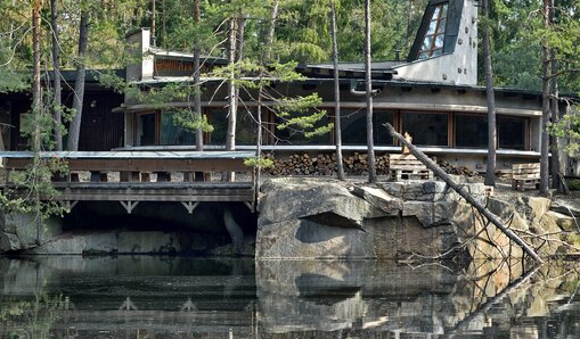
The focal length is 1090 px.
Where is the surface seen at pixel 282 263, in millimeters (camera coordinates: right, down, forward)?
(-214, 2518, 29131)

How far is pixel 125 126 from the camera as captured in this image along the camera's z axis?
3880cm

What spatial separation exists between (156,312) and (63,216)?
15791 mm

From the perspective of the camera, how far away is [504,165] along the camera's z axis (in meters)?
38.8

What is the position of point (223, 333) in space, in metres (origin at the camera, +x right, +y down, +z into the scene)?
(-0.92, 2.29, 15.09)

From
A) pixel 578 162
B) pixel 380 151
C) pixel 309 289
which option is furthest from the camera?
pixel 578 162

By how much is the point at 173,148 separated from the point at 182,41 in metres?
3.64

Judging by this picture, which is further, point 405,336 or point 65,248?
point 65,248

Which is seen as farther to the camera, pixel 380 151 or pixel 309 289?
pixel 380 151

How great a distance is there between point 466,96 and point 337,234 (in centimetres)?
995

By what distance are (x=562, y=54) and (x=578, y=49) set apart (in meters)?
0.69

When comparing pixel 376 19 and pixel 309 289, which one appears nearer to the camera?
pixel 309 289

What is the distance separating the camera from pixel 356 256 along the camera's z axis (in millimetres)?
30125

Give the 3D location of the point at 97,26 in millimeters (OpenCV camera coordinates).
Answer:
(-6278, -4659, 35598)

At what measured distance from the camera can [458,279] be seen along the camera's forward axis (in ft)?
81.6

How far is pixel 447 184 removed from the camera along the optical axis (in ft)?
99.5

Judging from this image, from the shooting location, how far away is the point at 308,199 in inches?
1183

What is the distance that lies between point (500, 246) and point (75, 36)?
17338mm

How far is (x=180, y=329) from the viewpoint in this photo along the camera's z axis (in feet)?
51.3

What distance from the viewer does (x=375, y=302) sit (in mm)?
19540

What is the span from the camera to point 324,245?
98.6 feet

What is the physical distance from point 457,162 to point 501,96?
2894mm

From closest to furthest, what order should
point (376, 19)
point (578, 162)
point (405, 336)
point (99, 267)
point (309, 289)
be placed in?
1. point (405, 336)
2. point (309, 289)
3. point (99, 267)
4. point (578, 162)
5. point (376, 19)
